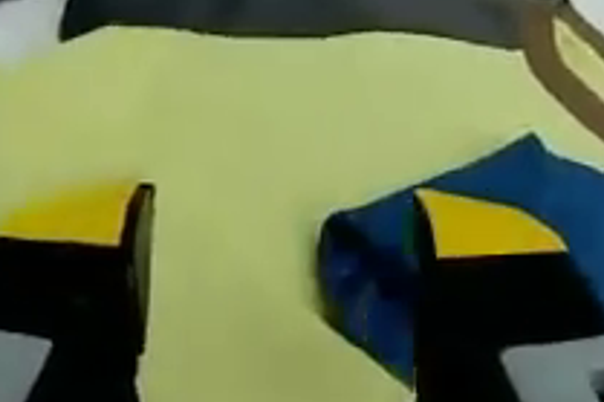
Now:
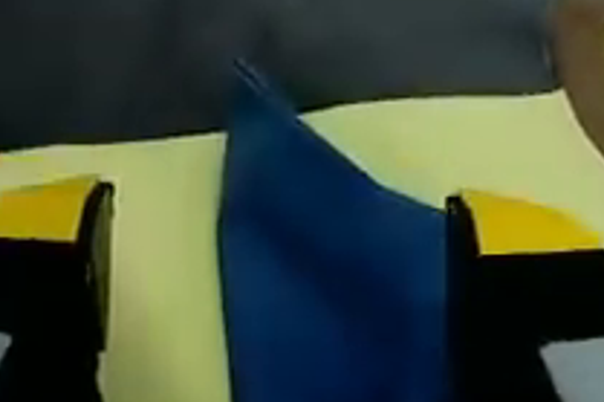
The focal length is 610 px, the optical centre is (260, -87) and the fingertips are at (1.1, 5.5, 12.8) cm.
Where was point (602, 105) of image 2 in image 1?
[546, 62]
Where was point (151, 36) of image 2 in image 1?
out of view
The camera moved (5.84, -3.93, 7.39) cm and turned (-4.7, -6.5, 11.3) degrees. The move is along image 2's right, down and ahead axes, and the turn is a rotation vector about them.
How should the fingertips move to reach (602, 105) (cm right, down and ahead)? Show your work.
In image 1: (546, 62)
Lens distortion: too large to triangulate
Depth by eye ≈ 15.4 cm
Right of the camera ≈ 10.1 cm
Down from the camera ≈ 5.7 cm
From the fingertips = (right, down, depth) − fingertips = (10.1, 5.7, 15.4) − (1.1, 5.5, 12.8) = (9.0, 0.2, 2.6) cm
Would closing now pinch that exact spot? no
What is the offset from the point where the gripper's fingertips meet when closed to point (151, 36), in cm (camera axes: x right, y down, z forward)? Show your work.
In image 1: out of view, so can't triangulate
Depth by eye ≈ 20.3 cm
Right of the camera = (x − centre x) × depth ÷ focal length = (151 − 260) × 20.3 ÷ 610 = -3.6 cm
Down from the camera = (y − centre y) × depth ÷ focal length = (36 − (-87)) × 20.3 ÷ 610 = 4.1 cm
From the fingertips = (right, down, depth) − fingertips = (-3.6, 4.1, 20.3) − (1.1, 5.5, 12.8) = (-4.7, -1.4, 7.5) cm
Would closing now pinch that exact spot? no
